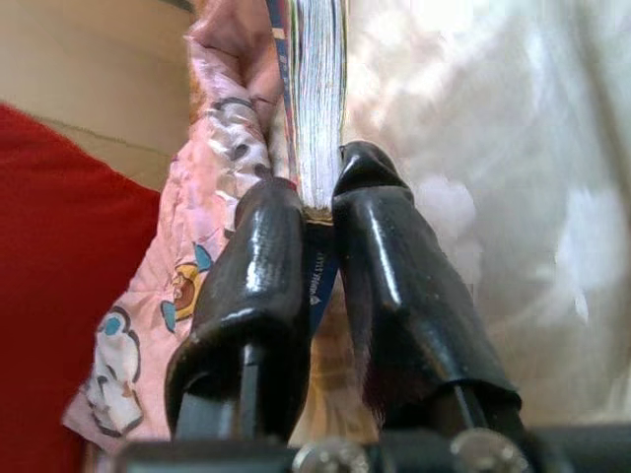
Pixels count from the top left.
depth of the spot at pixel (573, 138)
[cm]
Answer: Approx. 13.9cm.
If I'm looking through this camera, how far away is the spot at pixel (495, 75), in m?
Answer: Approx. 0.174m.
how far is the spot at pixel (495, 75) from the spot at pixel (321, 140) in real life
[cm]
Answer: Approx. 12.9cm.
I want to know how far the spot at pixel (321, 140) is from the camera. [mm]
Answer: Approx. 86mm.
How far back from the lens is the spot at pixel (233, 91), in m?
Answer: Approx. 0.462m.
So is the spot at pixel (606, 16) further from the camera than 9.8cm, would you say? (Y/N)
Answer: Y.
